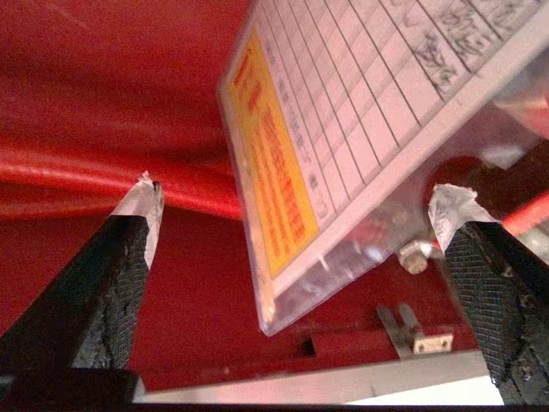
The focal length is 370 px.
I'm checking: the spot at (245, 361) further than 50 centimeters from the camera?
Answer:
no
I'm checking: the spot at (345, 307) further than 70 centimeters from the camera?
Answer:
no
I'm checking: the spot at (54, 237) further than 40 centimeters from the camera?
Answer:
no
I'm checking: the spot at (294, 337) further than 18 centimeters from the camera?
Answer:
yes
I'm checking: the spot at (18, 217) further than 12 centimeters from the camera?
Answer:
yes
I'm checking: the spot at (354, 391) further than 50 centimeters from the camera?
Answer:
no
